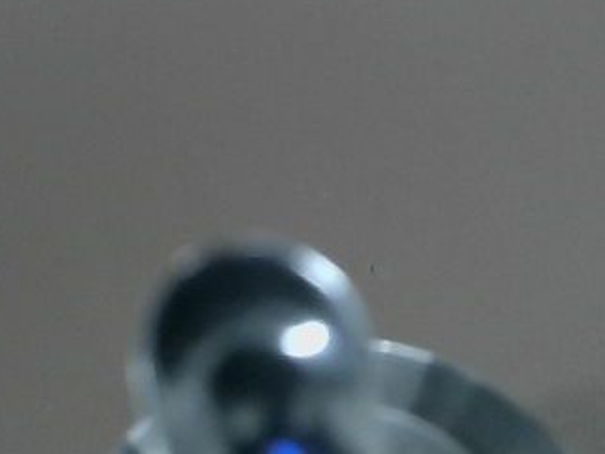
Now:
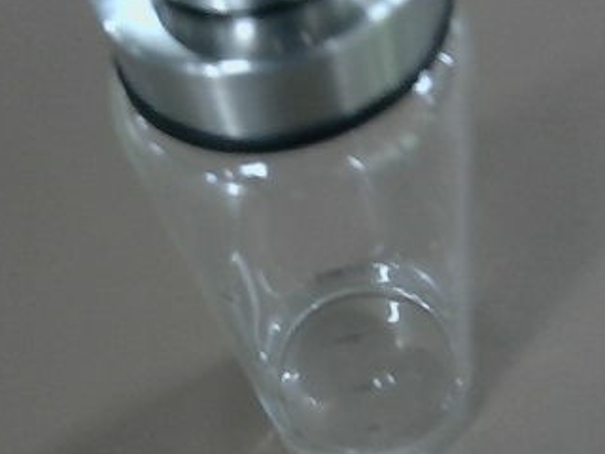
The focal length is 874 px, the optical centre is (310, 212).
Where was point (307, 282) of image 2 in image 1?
out of view
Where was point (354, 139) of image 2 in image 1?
out of view
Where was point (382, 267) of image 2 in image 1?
out of view
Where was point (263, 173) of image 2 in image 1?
out of view
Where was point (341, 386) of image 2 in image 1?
out of view
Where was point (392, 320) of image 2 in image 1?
out of view
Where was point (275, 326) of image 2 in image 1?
out of view
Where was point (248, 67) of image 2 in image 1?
out of view
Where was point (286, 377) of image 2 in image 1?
out of view
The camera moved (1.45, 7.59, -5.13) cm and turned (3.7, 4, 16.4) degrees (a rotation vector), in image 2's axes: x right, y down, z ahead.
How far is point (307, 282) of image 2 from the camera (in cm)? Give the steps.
Match in image 1: out of view, so can't triangulate
Depth ≈ 14.6 cm
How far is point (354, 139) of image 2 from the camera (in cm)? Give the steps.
Match in image 1: out of view, so can't triangulate
Depth ≈ 12.3 cm
